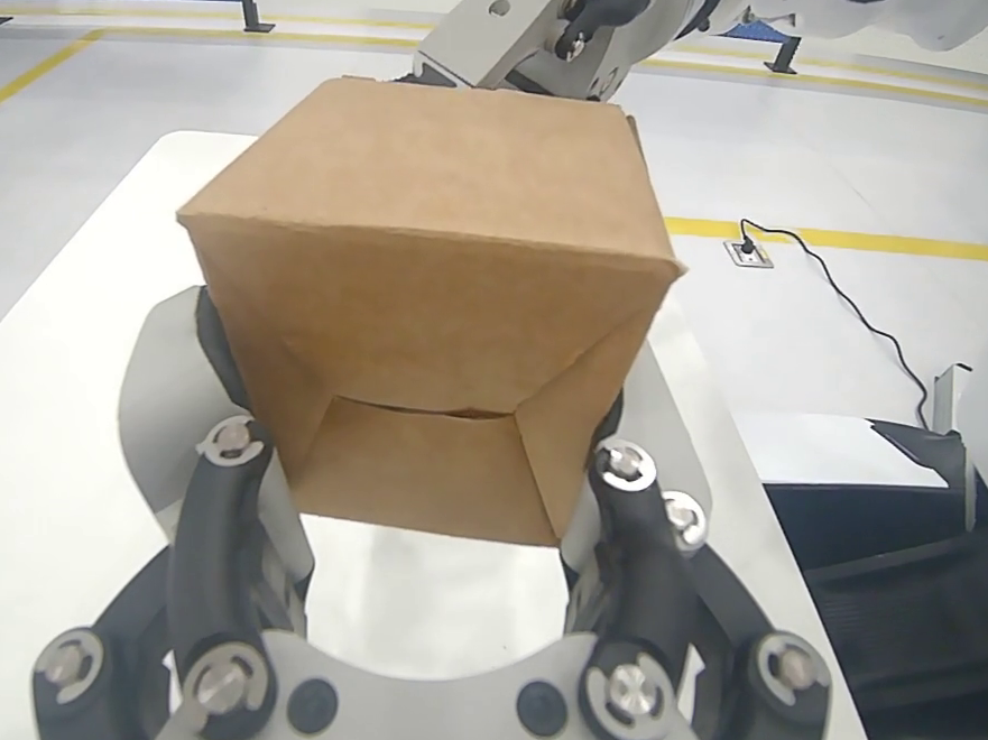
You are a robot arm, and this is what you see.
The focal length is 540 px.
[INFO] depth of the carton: 85 mm
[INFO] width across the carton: 75 mm
